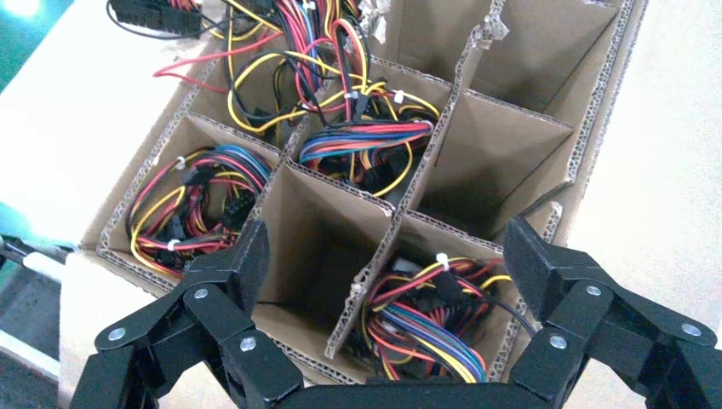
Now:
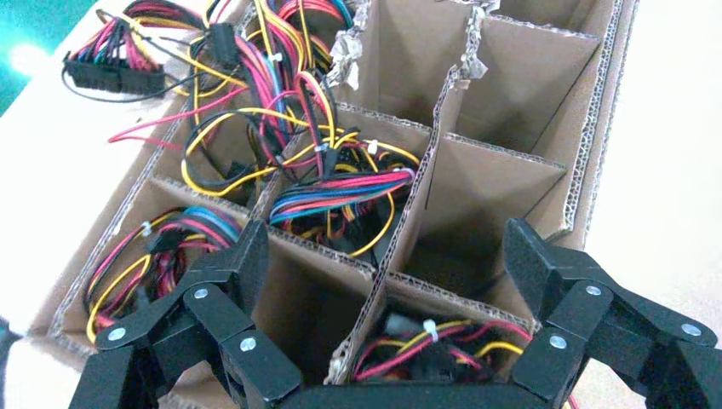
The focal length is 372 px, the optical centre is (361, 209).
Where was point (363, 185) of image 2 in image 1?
[387, 132]
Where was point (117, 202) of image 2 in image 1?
[156, 134]
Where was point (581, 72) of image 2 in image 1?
[597, 39]
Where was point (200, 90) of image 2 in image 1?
[234, 34]
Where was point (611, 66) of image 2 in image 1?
[625, 35]
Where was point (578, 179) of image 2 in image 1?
[583, 138]
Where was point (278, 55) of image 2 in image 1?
[312, 4]
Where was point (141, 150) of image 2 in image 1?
[178, 87]
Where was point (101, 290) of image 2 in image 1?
[140, 216]
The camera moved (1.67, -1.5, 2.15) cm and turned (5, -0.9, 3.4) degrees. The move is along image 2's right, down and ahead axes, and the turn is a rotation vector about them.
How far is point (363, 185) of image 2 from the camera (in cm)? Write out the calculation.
In image 1: (387, 132)
Lens distortion: small
With the camera's turn undone = (387, 132) rotated by (-5, 0.9, -3.4) degrees = (389, 164)
Disparity in x = 389 − 363 = 26 px
Pixels from centre = 389 − 361 = 28 px
Depth = (focal length × move right − pixels from centre × move ahead) ÷ disparity = (372 × 1.67 − 28 × 2.15) ÷ 26 = (621.24 − 60.2) ÷ 26 = 561.04 ÷ 26 = 21.6 cm
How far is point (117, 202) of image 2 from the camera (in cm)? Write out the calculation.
In image 1: (156, 134)
Lens distortion: small
With the camera's turn undone = (156, 134) rotated by (-5, 0.9, -3.4) degrees = (163, 180)
Disparity in x = 163 − 117 = 46 px
Pixels from centre = 163 − 361 = -198 px
Depth = (focal length × move right − pixels from centre × move ahead) ÷ disparity = (372 × 1.67 − (-198) × 2.15) ÷ 46 = (621.24 − (-425.7)) ÷ 46 = 1046.94 ÷ 46 = 22.8 cm
